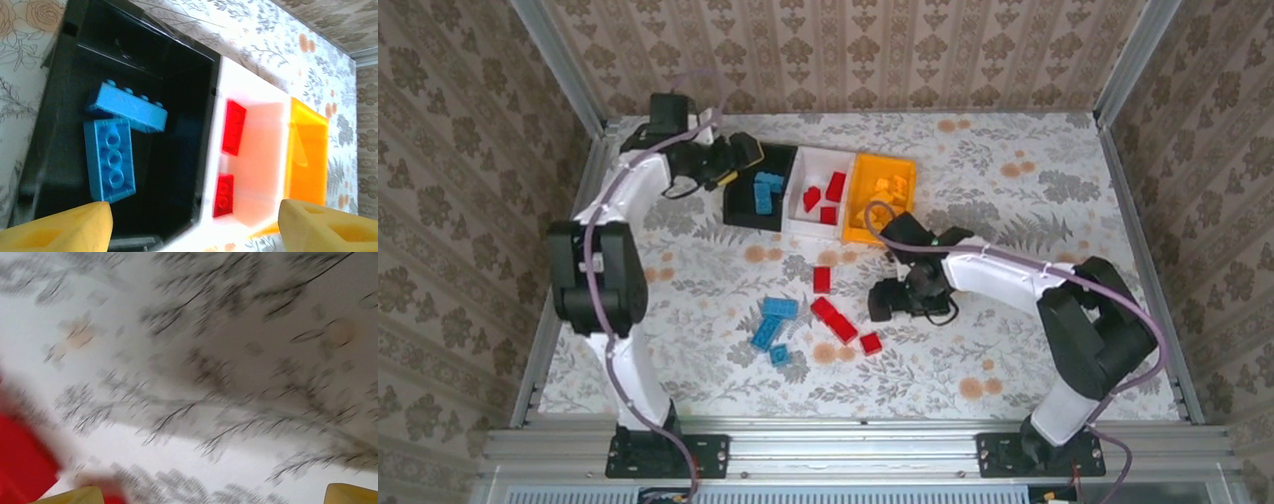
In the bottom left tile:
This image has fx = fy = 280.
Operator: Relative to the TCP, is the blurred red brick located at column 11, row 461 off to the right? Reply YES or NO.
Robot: NO
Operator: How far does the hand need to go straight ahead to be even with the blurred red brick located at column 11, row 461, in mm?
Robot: Approximately 24 mm.
